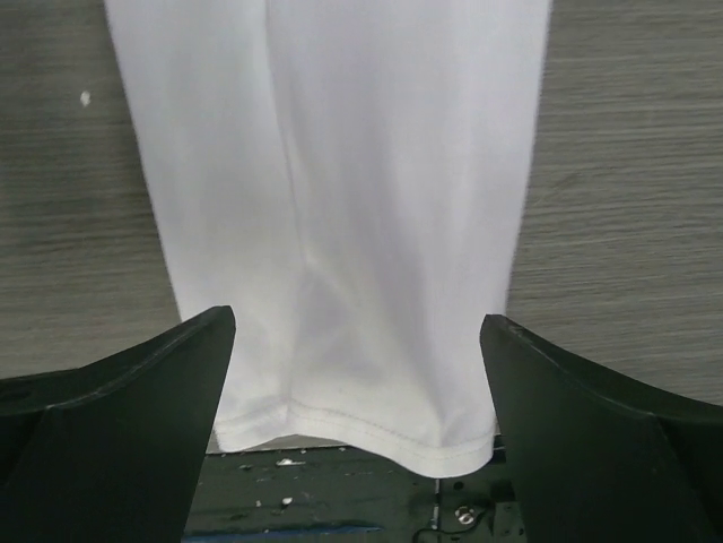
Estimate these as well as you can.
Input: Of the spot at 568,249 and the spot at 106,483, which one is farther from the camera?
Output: spot at 568,249
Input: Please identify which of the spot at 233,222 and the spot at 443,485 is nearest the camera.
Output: spot at 233,222
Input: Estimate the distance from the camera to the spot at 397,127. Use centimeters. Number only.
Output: 20.1
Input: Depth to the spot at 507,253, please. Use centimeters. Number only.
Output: 22.2
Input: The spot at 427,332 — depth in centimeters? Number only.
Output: 22.4
